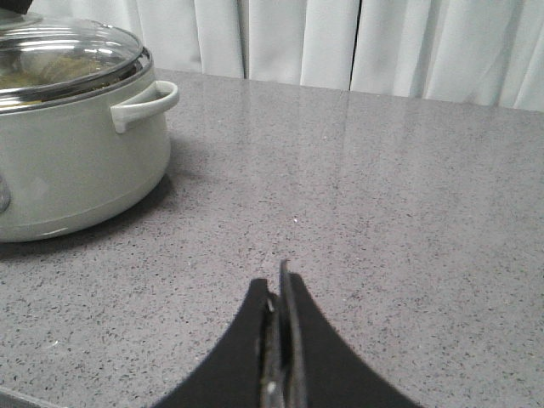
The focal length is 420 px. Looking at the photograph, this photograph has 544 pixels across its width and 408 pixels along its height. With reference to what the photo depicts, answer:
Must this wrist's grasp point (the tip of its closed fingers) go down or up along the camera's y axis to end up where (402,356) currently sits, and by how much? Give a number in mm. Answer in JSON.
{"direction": "down", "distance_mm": 82}

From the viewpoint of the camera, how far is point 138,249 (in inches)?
15.08

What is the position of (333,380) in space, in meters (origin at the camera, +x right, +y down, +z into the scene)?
(0.010, 0.030, 0.068)

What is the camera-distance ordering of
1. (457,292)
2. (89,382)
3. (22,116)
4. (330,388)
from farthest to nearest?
(457,292) → (22,116) → (89,382) → (330,388)

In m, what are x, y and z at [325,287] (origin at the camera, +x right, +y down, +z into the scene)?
(0.046, 0.078, 0.348)

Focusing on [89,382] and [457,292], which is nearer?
[89,382]

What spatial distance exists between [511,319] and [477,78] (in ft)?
1.556

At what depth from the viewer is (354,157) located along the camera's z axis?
1.761ft

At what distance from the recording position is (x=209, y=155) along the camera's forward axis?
534mm

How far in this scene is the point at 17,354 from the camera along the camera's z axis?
11.48 inches

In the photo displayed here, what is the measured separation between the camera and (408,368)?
28.8 centimetres

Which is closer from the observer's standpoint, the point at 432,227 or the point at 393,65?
the point at 432,227

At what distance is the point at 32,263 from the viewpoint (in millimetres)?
365

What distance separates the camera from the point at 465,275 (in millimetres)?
363

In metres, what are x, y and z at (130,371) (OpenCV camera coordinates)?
(-0.093, 0.118, 0.283)

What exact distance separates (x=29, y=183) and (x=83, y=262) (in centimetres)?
8.1

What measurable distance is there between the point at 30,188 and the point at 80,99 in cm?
8.2

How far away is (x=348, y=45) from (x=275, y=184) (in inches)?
13.83

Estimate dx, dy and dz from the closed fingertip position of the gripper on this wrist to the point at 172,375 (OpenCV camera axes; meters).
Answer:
(-0.067, 0.088, 0.164)

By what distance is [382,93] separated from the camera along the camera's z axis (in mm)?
731

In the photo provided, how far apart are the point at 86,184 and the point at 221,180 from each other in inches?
6.31

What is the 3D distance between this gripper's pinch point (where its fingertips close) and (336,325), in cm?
21.6

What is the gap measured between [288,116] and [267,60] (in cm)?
17.6

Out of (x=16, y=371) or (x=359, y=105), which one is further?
(x=359, y=105)

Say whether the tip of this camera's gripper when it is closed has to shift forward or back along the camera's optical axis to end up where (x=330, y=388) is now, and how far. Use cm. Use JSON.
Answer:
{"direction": "back", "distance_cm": 5.1}

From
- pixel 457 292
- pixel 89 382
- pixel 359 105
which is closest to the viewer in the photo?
pixel 89 382

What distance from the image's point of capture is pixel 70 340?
0.302 metres
